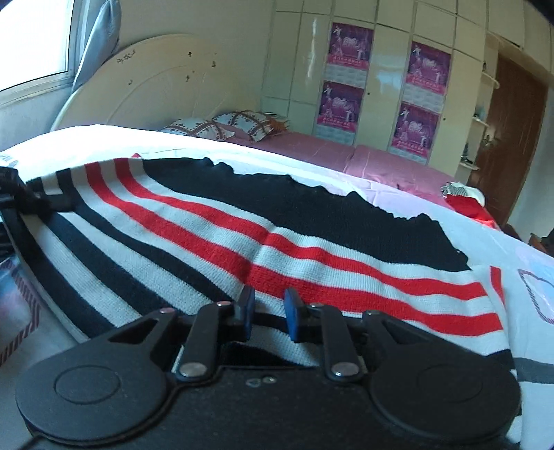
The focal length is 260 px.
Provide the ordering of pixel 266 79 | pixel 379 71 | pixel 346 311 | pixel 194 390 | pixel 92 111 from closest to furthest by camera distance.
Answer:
pixel 194 390 → pixel 346 311 → pixel 92 111 → pixel 379 71 → pixel 266 79

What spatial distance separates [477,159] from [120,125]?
3413mm

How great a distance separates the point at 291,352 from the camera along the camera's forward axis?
111mm

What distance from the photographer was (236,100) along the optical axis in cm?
195.8

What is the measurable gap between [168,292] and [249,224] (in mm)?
89

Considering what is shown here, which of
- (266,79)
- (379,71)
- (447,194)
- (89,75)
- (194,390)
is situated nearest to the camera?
(194,390)

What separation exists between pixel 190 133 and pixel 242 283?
112.8cm

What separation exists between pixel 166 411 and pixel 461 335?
0.628 ft

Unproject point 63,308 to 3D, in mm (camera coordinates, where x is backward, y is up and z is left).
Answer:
(-127, -47, 138)

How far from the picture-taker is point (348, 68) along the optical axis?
1966 mm

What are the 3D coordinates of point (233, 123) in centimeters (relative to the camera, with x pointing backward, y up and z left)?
(-166.0, 79.1, 24.8)

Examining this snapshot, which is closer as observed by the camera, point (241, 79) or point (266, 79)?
point (241, 79)

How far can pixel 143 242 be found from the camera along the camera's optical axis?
0.181m

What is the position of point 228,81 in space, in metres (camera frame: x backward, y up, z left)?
(-1.729, 1.215, 0.319)

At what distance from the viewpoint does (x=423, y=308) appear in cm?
16.2

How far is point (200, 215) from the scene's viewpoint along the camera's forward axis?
21.5cm

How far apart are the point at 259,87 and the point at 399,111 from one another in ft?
4.559

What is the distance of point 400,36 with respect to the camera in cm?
159.1

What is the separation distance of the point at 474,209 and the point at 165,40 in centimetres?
185.4

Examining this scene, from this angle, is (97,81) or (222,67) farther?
(222,67)

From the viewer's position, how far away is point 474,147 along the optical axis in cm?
213.0

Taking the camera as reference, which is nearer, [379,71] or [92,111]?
[92,111]

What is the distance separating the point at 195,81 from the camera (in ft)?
4.588
